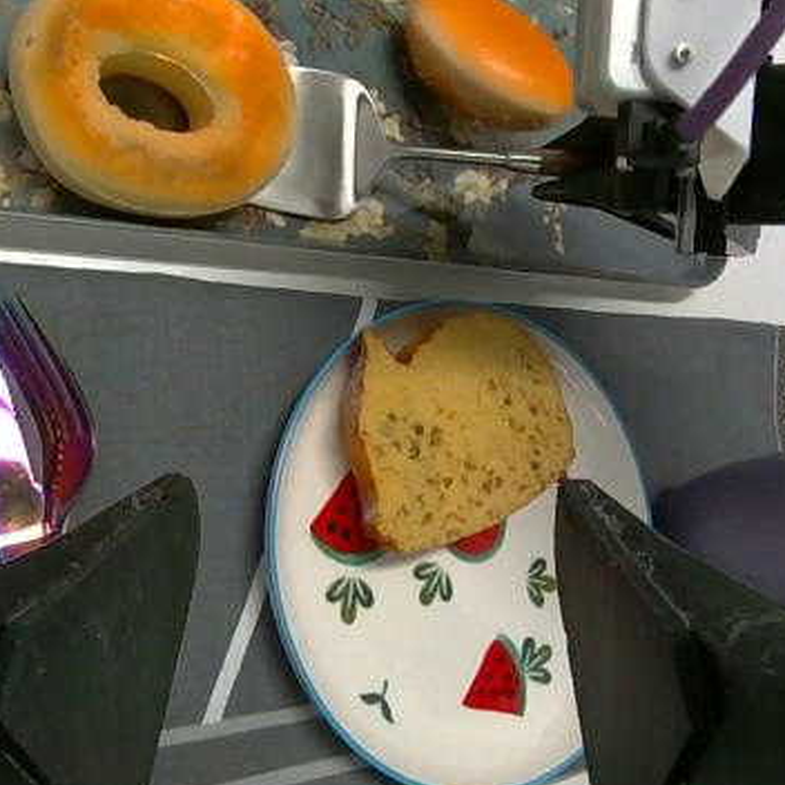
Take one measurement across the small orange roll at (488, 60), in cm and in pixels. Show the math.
Actual size ≈ 5.5 cm
Endpoints: (444, 105), (529, 20)
Size in the image = √((529 - 444)² + (105 - 20)²) = 120 px
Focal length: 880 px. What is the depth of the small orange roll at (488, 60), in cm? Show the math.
Distance = focal length · actual size / size in the image = 880 · 5.5 / 120 = 40.3 cm
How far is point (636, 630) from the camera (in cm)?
9.5
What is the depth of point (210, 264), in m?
0.34
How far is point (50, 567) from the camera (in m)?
0.10
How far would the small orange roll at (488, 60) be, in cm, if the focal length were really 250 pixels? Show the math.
Distance = focal length · actual size / size in the image = 250 · 5.5 / 120 = 11.5 cm
